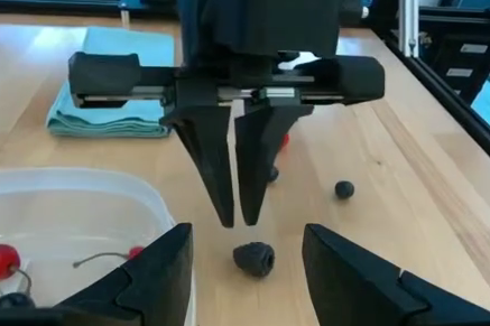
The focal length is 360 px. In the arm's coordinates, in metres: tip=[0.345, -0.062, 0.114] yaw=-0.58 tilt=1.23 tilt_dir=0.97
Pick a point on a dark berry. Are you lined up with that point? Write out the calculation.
Dark berry: pixel (252, 253)
Going straight down, the gripper lands: below the picture
Gap right in the picture ≈ 0.019 m
Gap up in the picture ≈ 0.077 m
Picture right, in the arm's axes = (cos(yaw), sin(yaw)) = (cos(-0.58), sin(-0.58)) = (0.836, -0.548)
Picture up, in the arm's axes = (-sin(yaw), cos(yaw)) = (0.548, 0.836)
Move = gap right × picture right + gap up × picture up = 0.019 × (0.836, -0.548) + 0.077 × (0.548, 0.836) = (0.058, 0.054) m
Target = tip + move = (0.345, -0.062) + (0.058, 0.054) = (0.403, -0.008) m
Length of the move = √(0.058² + 0.054²) = 0.079 m
Lined up (within 0.02 m)? 0.079 ≥ 0.02, so no
